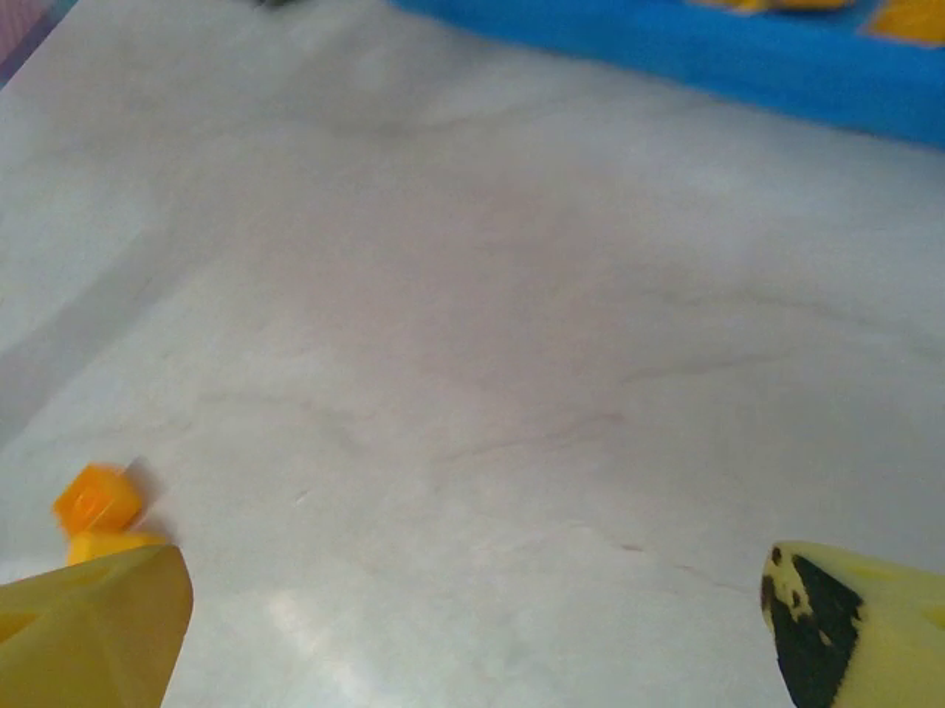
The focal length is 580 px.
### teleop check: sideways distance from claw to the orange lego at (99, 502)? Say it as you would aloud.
nineteen centimetres left

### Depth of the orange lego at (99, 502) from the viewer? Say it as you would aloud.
thirty centimetres

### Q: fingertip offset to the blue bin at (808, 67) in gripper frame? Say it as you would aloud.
thirteen centimetres right; seven centimetres up; nineteen centimetres forward

